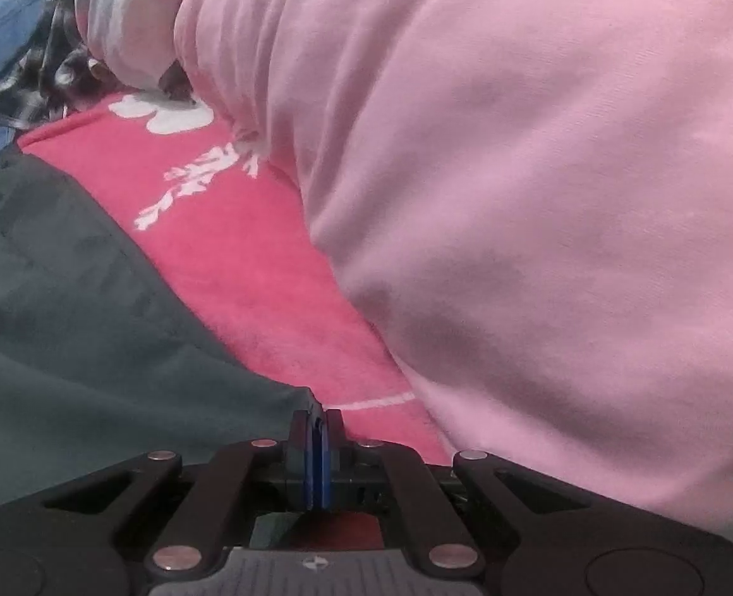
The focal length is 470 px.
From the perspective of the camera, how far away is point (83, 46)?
43.3 cm

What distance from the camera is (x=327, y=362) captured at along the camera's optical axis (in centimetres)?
20.8

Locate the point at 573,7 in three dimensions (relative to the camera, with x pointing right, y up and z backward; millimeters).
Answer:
(38, 52, -67)

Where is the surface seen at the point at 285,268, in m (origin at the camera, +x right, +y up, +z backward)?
(-0.042, 0.016, -0.246)

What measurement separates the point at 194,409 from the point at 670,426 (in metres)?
0.183

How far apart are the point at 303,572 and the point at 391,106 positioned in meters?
0.096

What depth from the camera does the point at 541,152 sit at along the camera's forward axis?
0.077m

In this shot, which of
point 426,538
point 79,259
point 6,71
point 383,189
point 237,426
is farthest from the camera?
point 6,71

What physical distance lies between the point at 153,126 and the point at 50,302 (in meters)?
0.224

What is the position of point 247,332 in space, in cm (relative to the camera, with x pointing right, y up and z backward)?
(-5.8, -1.7, -22.5)

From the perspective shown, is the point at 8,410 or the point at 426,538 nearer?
the point at 426,538

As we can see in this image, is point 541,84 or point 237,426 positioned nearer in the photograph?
point 541,84

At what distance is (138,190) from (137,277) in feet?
0.384

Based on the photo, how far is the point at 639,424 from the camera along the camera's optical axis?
0.070m

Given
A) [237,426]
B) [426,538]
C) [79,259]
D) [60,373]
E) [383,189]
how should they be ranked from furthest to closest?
[79,259]
[60,373]
[237,426]
[383,189]
[426,538]

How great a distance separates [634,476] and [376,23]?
0.112 meters

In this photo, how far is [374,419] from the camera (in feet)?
0.612

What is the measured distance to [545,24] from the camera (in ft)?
0.235

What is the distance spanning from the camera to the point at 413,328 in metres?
0.124

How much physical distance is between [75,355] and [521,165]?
24.4cm

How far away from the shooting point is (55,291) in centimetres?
25.4

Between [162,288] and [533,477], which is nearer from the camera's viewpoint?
[533,477]

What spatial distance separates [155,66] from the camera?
37.5cm
